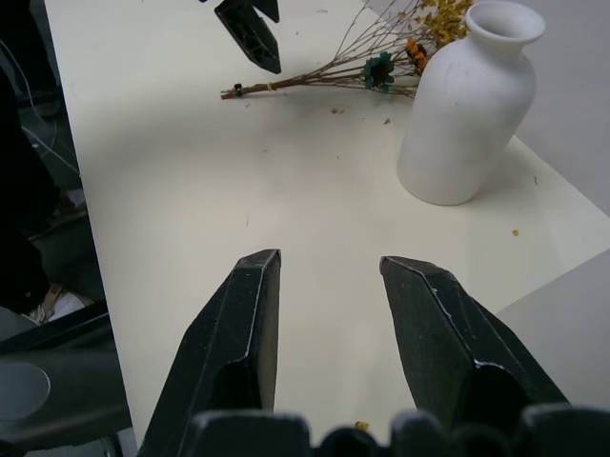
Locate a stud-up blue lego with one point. Stud-up blue lego not found
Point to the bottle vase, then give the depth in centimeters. column 466, row 106, 25 centimeters
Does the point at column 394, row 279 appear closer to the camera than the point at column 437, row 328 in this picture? No
